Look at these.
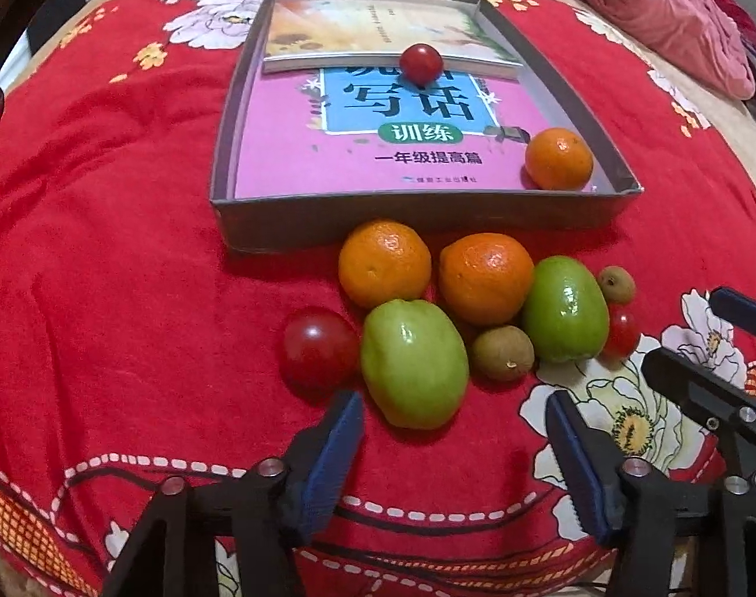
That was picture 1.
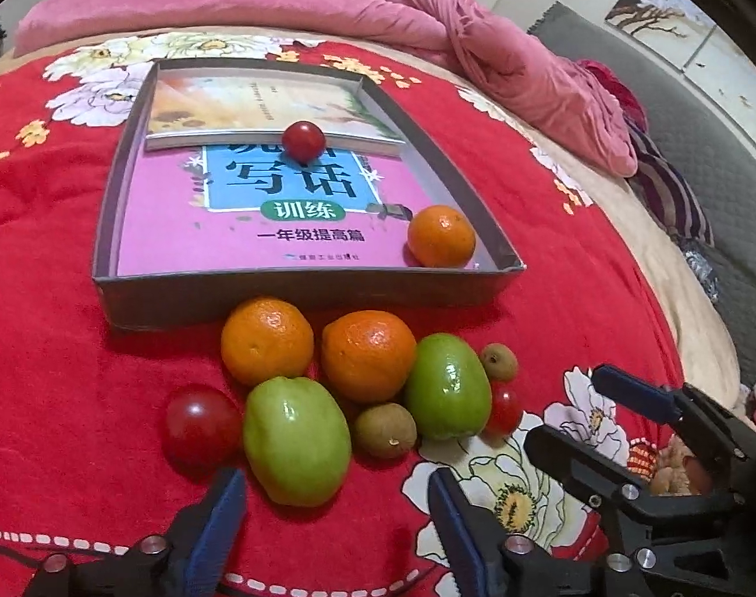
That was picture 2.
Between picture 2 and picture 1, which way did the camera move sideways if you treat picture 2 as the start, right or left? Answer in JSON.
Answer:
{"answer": "left"}
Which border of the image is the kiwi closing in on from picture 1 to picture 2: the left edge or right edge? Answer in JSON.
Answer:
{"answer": "left edge"}
